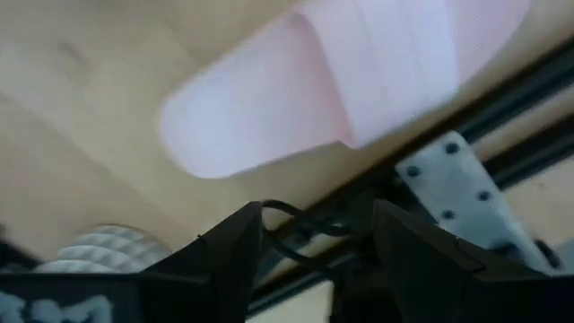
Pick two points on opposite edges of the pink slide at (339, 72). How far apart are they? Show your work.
Real size ≈ 23.9 cm
Endpoints: (162, 111), (509, 36)
Apparent size = √((509 − 162)² + (111 − 36)²) = 355 px
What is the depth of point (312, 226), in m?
0.261
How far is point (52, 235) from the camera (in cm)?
32.6
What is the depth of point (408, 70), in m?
0.164
